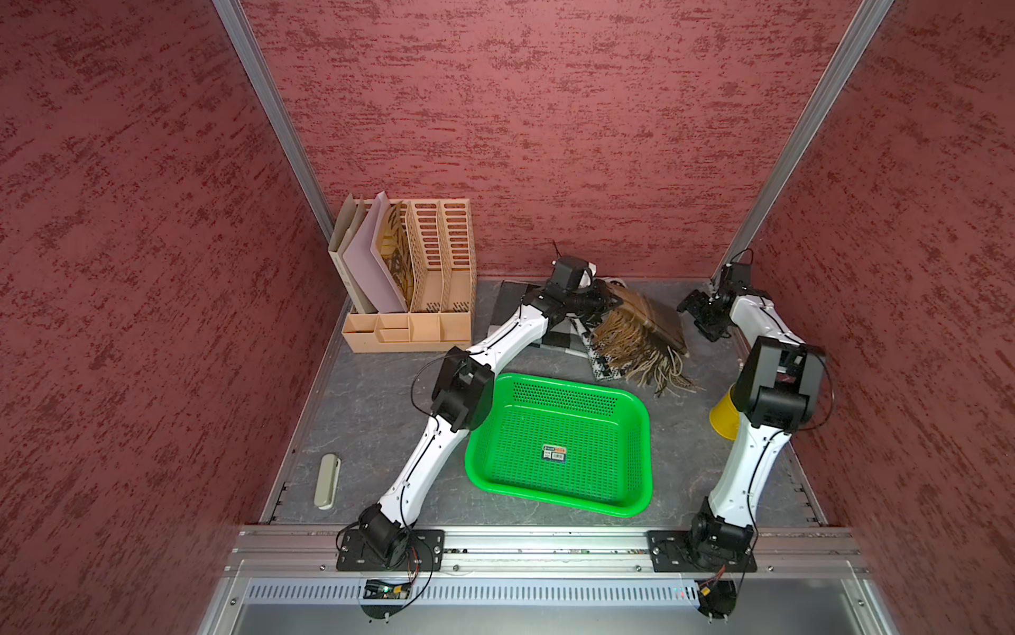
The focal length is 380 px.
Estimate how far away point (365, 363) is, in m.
1.029
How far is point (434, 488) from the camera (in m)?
0.831
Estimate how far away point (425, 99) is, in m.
0.845
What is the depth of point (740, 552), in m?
0.659
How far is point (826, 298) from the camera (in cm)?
84.4
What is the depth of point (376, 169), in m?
0.965
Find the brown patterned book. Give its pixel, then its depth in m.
(399, 245), 1.062 m
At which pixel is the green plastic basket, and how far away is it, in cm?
(582, 447), 88.6 cm
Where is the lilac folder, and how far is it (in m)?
(363, 266), 0.922 m
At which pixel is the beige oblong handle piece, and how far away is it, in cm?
(327, 477), 81.1 cm
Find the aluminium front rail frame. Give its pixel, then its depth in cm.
(806, 580), 77.3 cm
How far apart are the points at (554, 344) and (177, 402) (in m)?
0.781
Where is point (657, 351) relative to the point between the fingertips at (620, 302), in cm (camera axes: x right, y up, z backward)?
9.9, -12.1, -2.0
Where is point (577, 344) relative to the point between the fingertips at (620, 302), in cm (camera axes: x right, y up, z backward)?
-9.0, -11.1, -10.9
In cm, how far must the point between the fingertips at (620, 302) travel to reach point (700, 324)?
20.6
